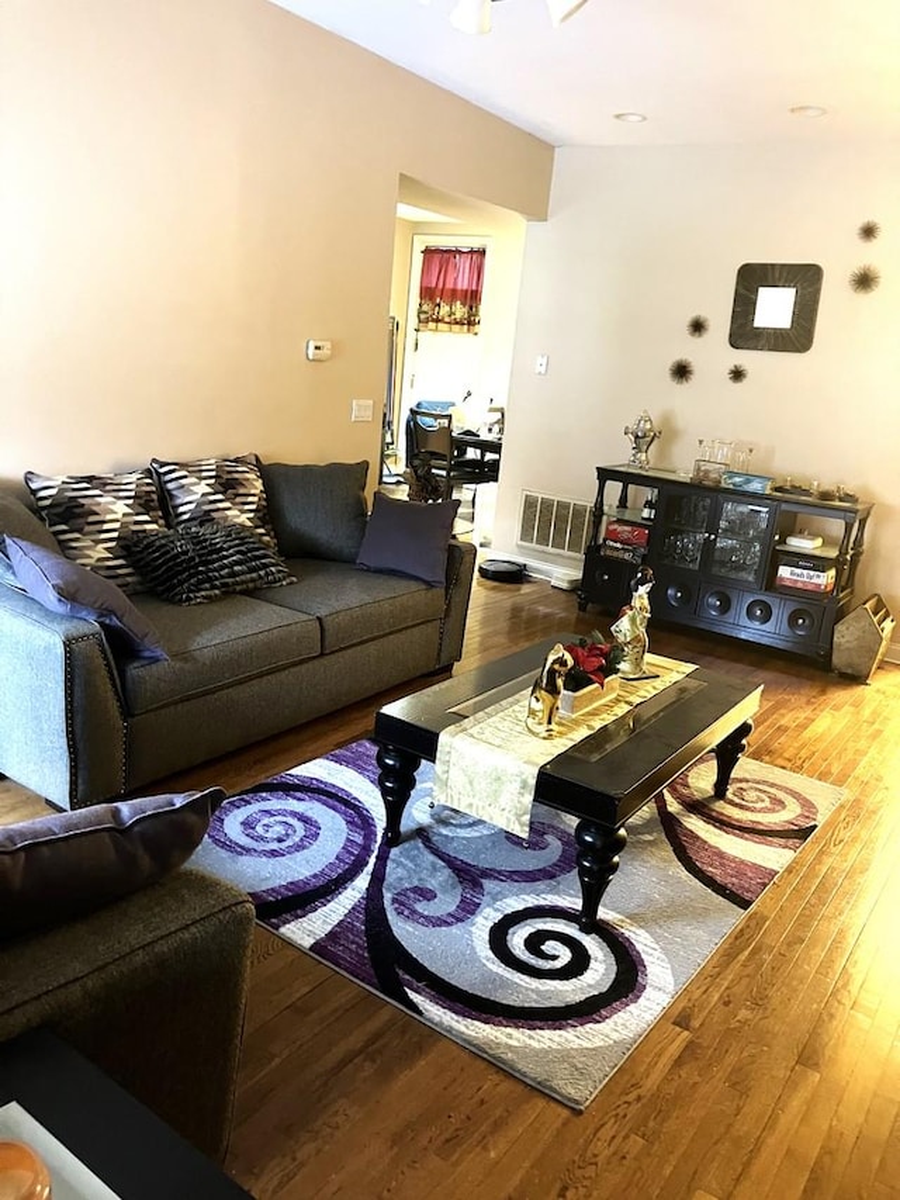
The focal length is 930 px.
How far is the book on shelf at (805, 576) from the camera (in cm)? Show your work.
Edges: (776, 575), (835, 581)
Physical span ≈ 30.5 cm
Apparent span = √((835 - 776)² + (581 - 575)²) = 59 px
Depth = focal length × physical span / apparent span = 930 × 30.5 / 59 = 480.8 cm
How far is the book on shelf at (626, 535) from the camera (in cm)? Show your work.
Edges: (604, 530), (648, 539)
Physical span ≈ 25.8 cm
Apparent span = √((648 - 604)² + (539 - 530)²) = 45 px
Depth = focal length × physical span / apparent span = 930 × 25.8 / 45 = 533.2 cm
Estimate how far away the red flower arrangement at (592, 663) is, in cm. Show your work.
Edges: (580, 637), (580, 692)
Physical span ≈ 15.9 cm
Apparent span = 692 - 637 = 55 px
Depth = focal length × physical span / apparent span = 930 × 15.9 / 55 = 268.9 cm
